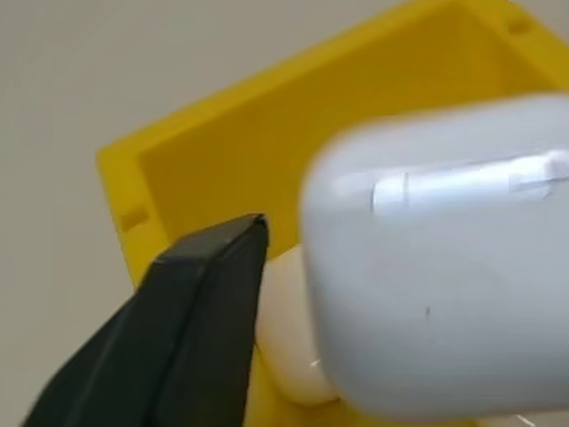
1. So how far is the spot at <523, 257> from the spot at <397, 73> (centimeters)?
Best guess: 9.8 centimeters.
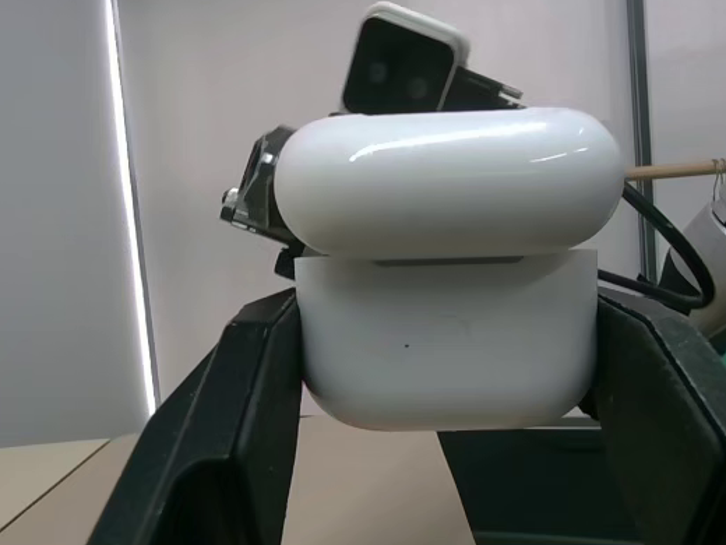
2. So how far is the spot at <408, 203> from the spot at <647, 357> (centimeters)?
Best guess: 3.8 centimeters.
